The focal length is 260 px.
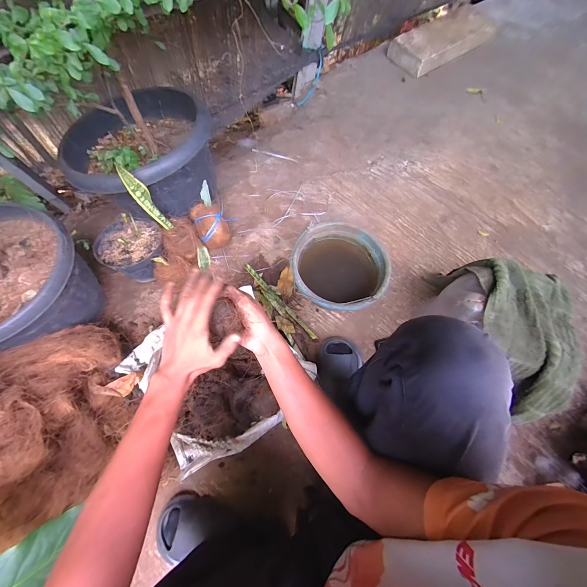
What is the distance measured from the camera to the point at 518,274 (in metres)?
0.543

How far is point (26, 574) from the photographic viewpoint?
33.2 centimetres

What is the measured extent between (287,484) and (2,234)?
89.7 centimetres

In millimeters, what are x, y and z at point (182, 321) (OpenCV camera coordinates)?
(-156, 40, 367)

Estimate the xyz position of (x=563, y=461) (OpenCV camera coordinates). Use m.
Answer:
(0.625, 0.390, 0.607)

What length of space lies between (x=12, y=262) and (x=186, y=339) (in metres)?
0.570

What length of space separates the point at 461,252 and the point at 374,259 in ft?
1.175

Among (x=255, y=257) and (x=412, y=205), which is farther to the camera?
(x=412, y=205)

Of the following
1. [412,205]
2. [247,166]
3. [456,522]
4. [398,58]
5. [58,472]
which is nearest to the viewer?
[456,522]

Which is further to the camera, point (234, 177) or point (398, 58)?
point (398, 58)

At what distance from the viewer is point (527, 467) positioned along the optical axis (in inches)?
24.77

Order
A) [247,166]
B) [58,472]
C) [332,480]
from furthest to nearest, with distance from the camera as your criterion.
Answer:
[247,166]
[58,472]
[332,480]

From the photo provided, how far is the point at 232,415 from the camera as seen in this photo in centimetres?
61.1

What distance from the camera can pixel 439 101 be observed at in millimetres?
1240

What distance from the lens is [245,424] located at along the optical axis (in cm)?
62.4

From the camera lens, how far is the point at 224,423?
60.0cm

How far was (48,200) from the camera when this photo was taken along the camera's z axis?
101.9 centimetres

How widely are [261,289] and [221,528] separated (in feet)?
1.878

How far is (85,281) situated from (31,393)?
0.269 metres

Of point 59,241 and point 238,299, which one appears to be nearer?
point 238,299

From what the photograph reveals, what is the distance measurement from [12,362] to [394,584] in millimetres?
757

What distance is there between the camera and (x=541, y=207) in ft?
2.873

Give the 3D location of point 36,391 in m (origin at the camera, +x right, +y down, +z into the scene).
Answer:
(-0.528, 0.202, 0.538)
